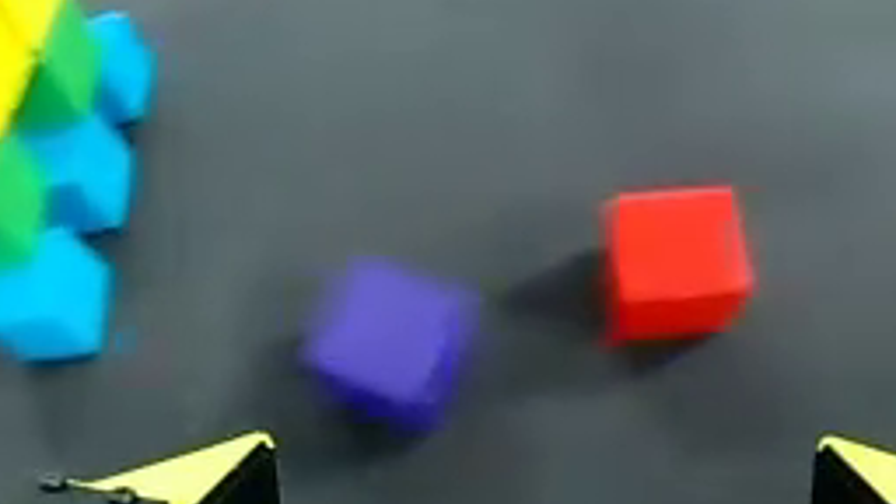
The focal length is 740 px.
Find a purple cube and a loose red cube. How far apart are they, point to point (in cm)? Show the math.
Purple cube: pixel (393, 334), depth ≈ 16.6 cm
Loose red cube: pixel (680, 264), depth ≈ 17.5 cm
Difference across the image ≈ 7.0 cm
Depth difference = 17.5 - 16.6 = 0.9 cm
Straight-line distance = sqrt(difference across the image^2 + depth difference^2) = sqrt(7.0^2 + 0.9^2) = 7.1 cm
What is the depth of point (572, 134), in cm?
23.2
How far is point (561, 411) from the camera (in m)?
0.185
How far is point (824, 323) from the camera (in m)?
0.195
